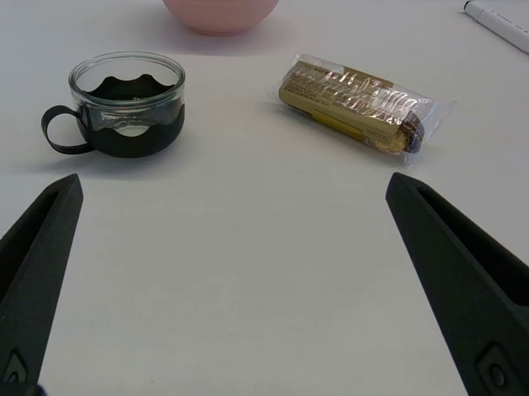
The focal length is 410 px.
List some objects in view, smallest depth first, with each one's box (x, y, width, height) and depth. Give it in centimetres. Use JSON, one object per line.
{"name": "glass cup", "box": [41, 51, 144, 107], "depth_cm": 25.3}
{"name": "wrapped snack bar", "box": [279, 55, 172, 111], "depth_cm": 28.1}

